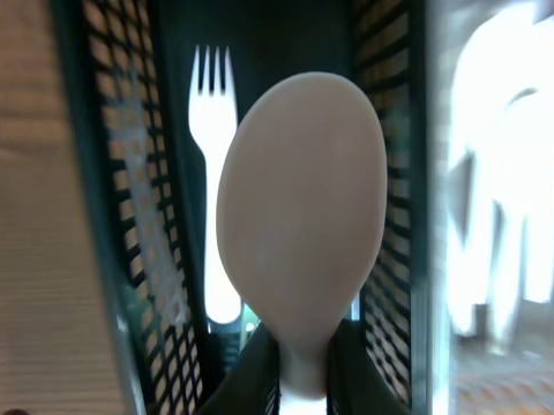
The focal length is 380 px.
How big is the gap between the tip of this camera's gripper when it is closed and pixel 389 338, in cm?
10.9

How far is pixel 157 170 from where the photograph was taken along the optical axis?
18.7 centimetres

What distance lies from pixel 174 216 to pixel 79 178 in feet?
0.221

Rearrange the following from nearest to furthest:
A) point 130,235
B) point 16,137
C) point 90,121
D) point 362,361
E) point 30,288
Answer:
point 362,361, point 90,121, point 130,235, point 16,137, point 30,288

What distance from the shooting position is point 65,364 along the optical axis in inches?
9.92

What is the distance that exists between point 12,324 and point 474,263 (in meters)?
0.297

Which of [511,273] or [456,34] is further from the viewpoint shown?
[511,273]

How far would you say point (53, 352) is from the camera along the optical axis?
25.0cm

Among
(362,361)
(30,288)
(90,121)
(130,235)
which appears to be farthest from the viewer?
(30,288)

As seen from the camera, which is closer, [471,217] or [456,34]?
[456,34]

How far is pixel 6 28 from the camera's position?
20.6 centimetres

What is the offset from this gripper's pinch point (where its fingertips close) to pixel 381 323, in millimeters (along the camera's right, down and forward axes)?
(51, 27, 99)

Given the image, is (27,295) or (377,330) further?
(27,295)

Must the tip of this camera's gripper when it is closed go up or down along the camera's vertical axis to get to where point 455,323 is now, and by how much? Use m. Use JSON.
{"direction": "down", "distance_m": 0.043}

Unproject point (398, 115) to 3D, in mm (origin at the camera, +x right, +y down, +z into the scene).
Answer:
(49, -37, 149)

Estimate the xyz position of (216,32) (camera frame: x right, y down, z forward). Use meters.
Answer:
(-0.032, -0.093, 0.200)

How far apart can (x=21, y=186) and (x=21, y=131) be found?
32 millimetres

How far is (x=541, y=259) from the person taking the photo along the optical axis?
0.751 ft

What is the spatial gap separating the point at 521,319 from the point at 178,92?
0.258m

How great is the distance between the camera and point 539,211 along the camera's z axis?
0.220m

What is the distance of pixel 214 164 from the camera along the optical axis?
0.700ft

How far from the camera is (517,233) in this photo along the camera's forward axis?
8.78 inches

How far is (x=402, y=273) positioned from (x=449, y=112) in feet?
0.337

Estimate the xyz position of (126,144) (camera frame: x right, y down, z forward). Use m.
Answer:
(-0.063, -0.026, 0.160)

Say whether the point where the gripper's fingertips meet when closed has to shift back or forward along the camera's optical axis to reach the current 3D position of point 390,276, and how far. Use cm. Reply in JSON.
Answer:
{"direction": "forward", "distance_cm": 7.9}

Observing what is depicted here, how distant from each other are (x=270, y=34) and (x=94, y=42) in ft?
0.307

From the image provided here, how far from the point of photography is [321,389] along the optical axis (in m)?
0.086
